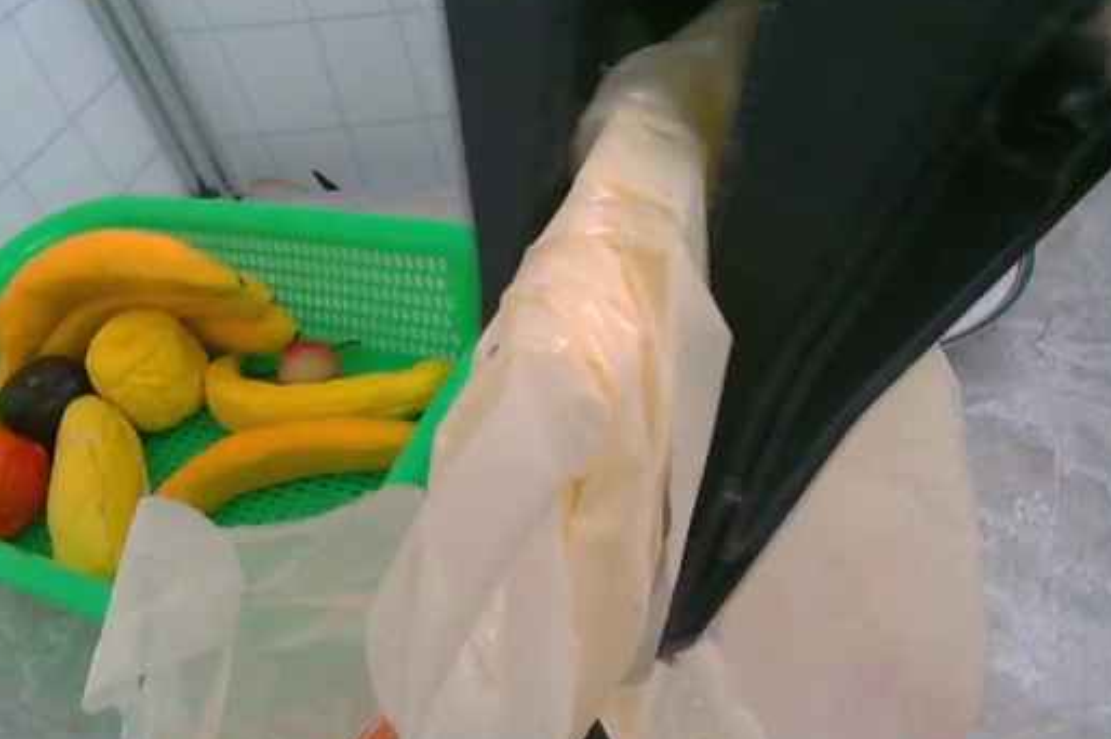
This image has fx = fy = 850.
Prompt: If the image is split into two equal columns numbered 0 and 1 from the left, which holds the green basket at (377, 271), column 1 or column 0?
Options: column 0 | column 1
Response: column 0

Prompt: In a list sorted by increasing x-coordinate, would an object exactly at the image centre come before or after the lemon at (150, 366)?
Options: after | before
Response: after

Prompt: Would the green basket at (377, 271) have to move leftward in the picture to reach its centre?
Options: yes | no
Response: no

